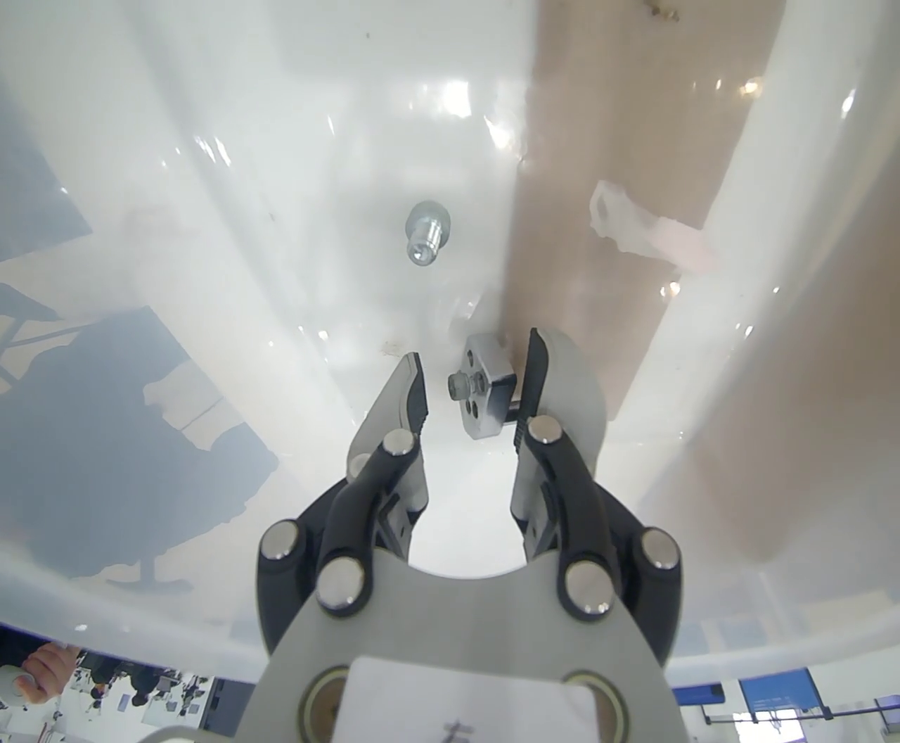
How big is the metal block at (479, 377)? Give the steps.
Actual span ~ 3.5 cm
Edges: (465, 342), (501, 429)
Span in pixels = sqrt((501 - 465)**2 + (429 - 342)**2) = 94 px
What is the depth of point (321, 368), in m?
0.140
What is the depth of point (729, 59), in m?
0.074
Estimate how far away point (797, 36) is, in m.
0.069
